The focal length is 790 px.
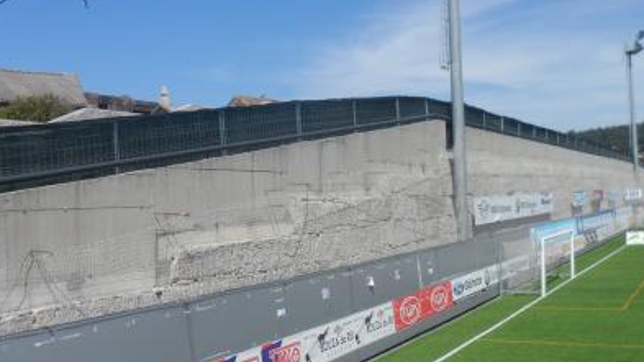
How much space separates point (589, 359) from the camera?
15.3m

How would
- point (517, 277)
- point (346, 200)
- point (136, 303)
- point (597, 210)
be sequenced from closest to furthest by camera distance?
point (136, 303), point (346, 200), point (517, 277), point (597, 210)

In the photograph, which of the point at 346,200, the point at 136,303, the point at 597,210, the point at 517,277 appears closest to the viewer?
the point at 136,303

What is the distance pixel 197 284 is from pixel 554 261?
21585mm

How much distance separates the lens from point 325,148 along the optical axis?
20.0 metres

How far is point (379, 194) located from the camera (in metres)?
22.7

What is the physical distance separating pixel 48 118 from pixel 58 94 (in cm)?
1897

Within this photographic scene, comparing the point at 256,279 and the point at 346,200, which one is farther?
the point at 346,200

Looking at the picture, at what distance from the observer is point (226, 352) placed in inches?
460

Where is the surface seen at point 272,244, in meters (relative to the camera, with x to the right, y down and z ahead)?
(-1.09, 1.41, 17.43)

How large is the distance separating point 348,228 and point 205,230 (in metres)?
6.14

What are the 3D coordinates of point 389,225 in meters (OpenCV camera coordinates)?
(1.93, 1.28, 23.17)

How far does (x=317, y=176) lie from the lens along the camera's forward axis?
19.5 meters

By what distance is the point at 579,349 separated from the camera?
16.3 meters

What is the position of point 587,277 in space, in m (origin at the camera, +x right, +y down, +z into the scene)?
(9.42, 3.44, 29.06)

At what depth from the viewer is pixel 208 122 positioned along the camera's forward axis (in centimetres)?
1602

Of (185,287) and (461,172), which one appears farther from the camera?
(461,172)

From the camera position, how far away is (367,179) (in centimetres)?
2206

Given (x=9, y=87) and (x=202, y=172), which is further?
(x=9, y=87)

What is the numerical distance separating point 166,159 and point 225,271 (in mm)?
2717

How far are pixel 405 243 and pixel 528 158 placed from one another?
1806 cm

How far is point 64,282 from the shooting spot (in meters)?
12.1

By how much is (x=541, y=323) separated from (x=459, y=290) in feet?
8.00
